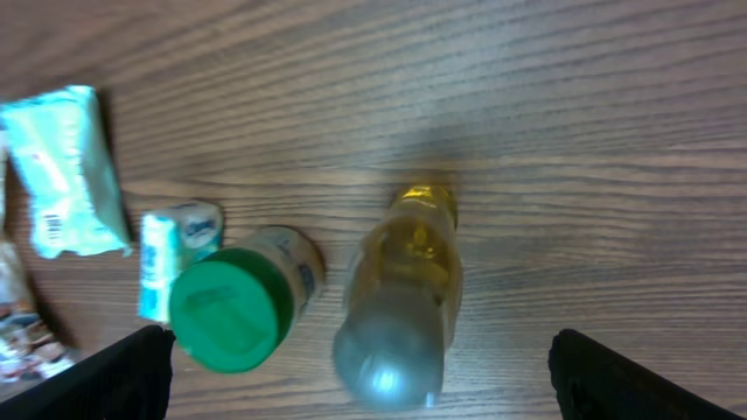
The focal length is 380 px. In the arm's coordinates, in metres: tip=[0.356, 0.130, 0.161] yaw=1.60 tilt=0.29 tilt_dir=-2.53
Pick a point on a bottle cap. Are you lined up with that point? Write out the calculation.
Bottle cap: at (231, 298)
Going straight down, the gripper lands at: (373, 335)
Offset right in the image: about -0.090 m
Offset up in the image: about -0.032 m, after correcting for the viewing angle (in raw pixels, the point is above the landing spot)
Image right, in the arm's axes = (cos(yaw), sin(yaw)) = (cos(1.60), sin(1.60)) = (-0.029, 1.000)
Image up, in the arm's axes = (-sin(yaw), cos(yaw)) = (-1.000, -0.029)
Move = offset right * image right + offset up * image up = -0.090 * (-0.029, 1.000) + (-0.032) * (-1.000, -0.029) = (0.035, -0.089) m
Target = tip + move = (0.356, 0.130) + (0.035, -0.089) = (0.391, 0.041) m
Length of the move = sqrt(0.035^2 + (-0.089)^2) = 0.096 m
Lined up (within 0.02 m)? 0.096 >= 0.02, so no
